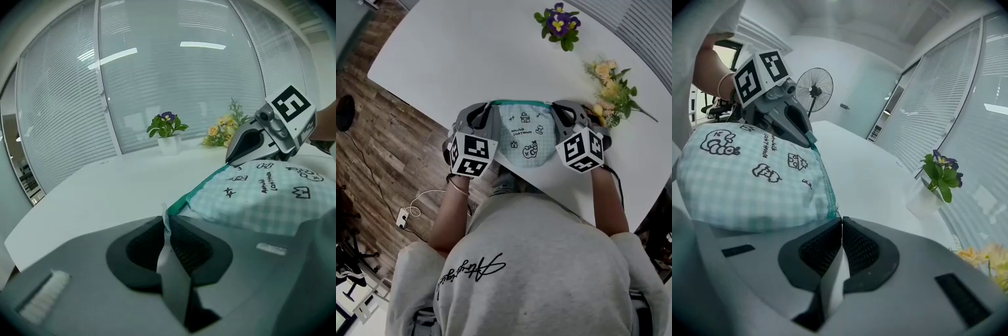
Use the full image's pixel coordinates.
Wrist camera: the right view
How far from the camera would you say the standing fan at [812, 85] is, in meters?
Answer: 1.372 m
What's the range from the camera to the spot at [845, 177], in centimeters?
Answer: 19.3 cm
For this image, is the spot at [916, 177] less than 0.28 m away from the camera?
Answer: No
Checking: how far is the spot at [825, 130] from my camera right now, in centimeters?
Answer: 42.2 cm
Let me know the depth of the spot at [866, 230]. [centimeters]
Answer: 7.5 cm
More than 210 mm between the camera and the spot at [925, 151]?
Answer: Yes
